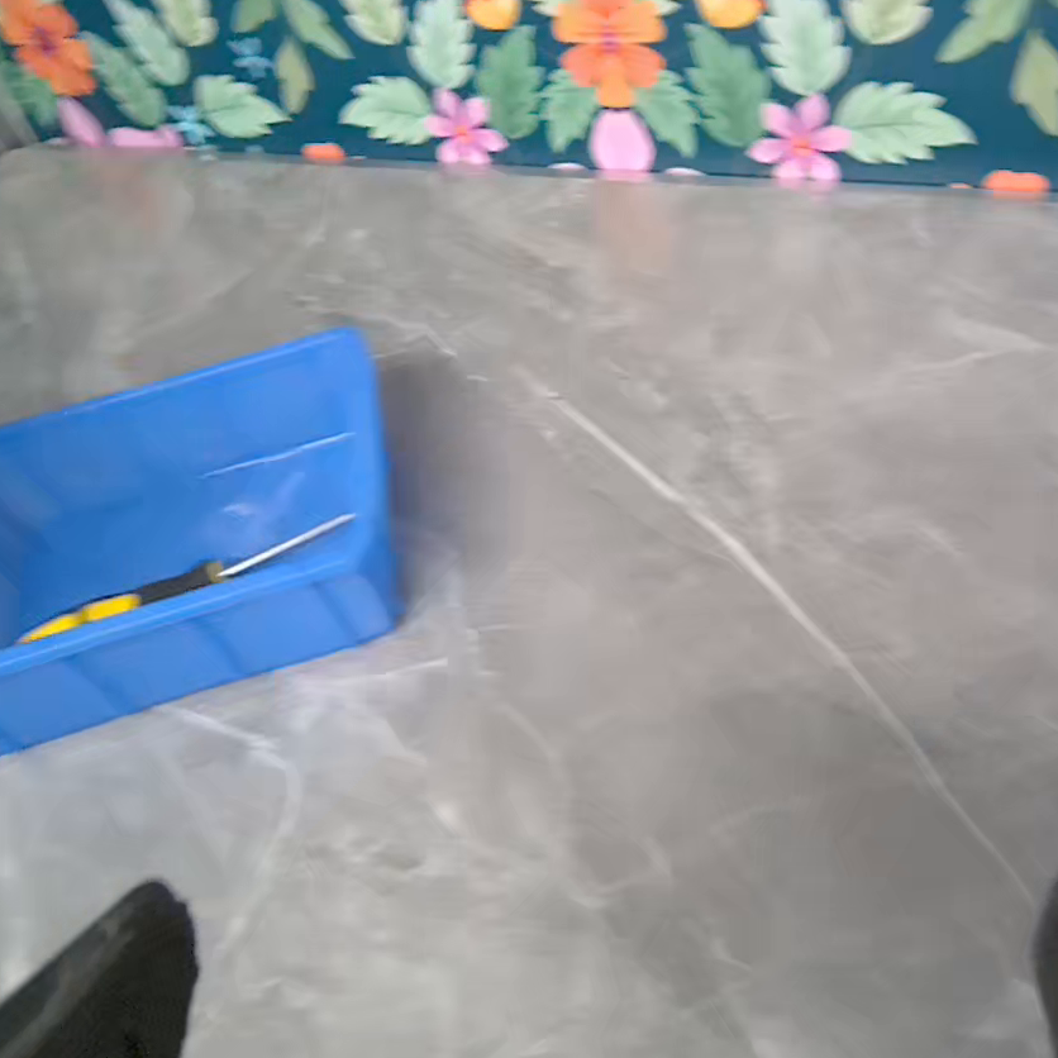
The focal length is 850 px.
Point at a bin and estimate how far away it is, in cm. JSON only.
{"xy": [123, 677], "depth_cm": 33.3}
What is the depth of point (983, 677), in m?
0.304
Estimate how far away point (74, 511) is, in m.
0.422
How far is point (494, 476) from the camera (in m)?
0.407
